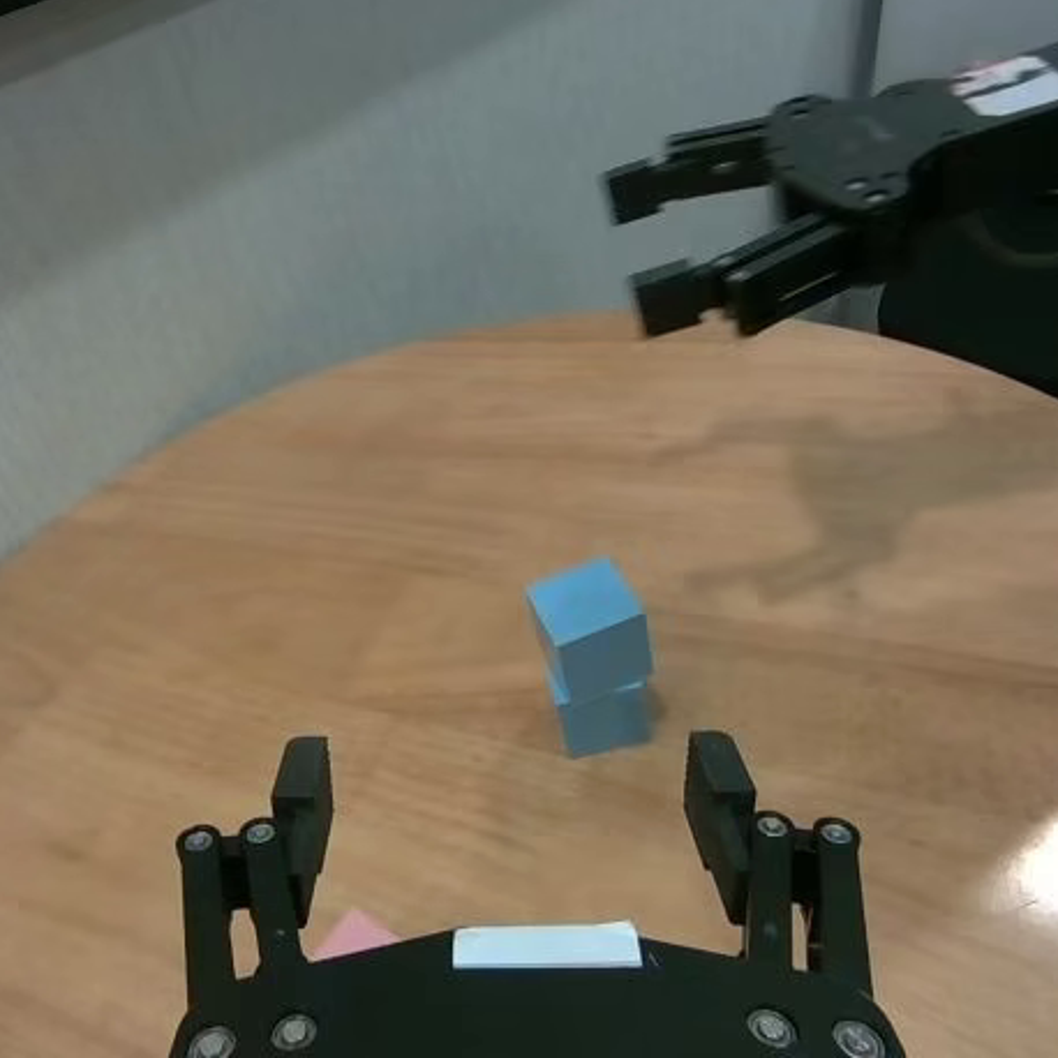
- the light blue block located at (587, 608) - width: 0.033 metres.
